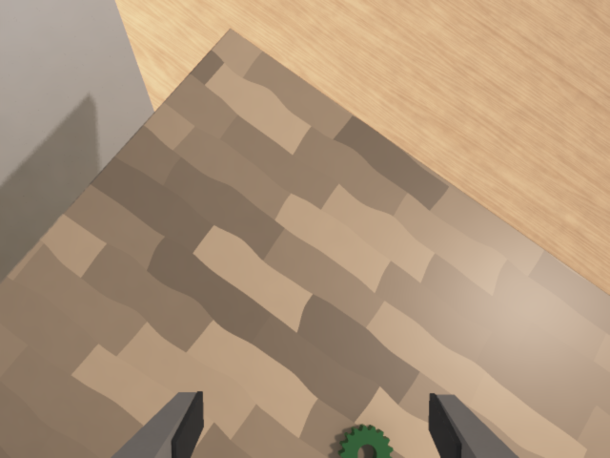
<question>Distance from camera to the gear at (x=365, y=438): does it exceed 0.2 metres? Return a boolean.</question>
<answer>true</answer>
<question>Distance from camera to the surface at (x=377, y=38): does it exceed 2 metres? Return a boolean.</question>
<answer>false</answer>
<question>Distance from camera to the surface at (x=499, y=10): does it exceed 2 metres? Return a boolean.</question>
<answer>false</answer>
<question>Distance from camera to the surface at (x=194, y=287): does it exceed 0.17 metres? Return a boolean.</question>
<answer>true</answer>
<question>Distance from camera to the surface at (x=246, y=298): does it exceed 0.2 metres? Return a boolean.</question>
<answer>true</answer>
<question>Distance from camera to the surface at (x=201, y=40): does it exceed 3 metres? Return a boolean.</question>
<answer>false</answer>
